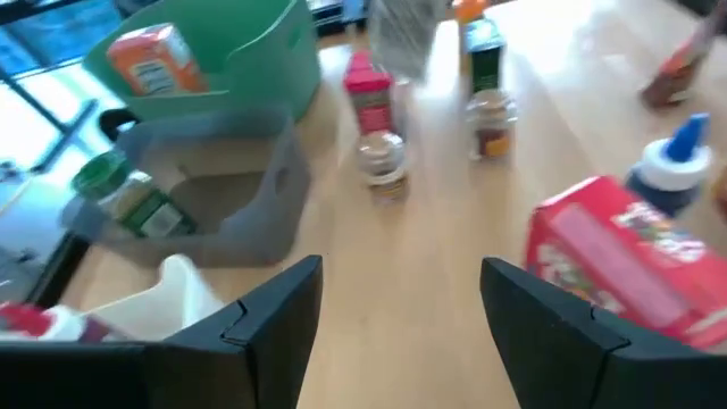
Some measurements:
required lateral move for the green-lidded jar located at <117, 186>	left
forward reach from the gripper tips to the green-lidded jar located at <117, 186>	18.8cm
wrist-cam fingertip alignment to the blue-capped bottle	right: 15.0cm, then up: 0.5cm
